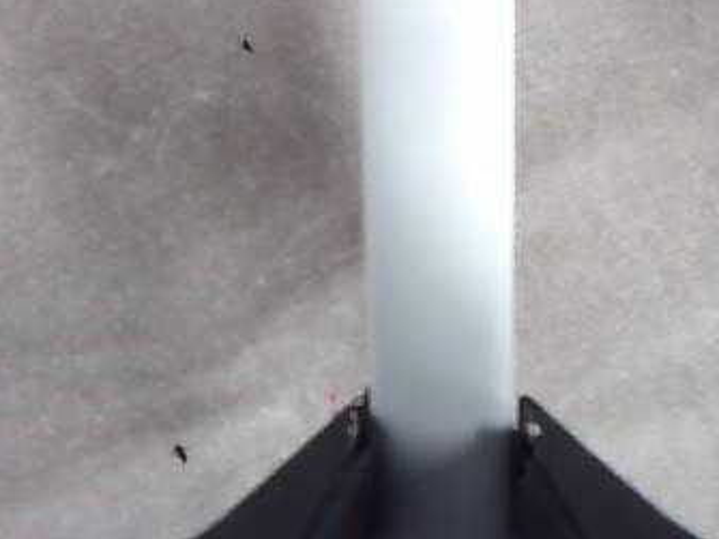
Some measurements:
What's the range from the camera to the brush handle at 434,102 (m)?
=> It's roughly 0.108 m from the lens.
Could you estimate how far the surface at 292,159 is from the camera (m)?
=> Maybe 0.289 m.
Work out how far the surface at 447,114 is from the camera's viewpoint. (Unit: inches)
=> About 4.3 in from the camera.
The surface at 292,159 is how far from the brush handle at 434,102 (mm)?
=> Somewhere around 184 mm.
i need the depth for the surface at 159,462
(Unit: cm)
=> That's 26.8 cm.
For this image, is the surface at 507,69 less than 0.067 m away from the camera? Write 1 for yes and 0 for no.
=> 0
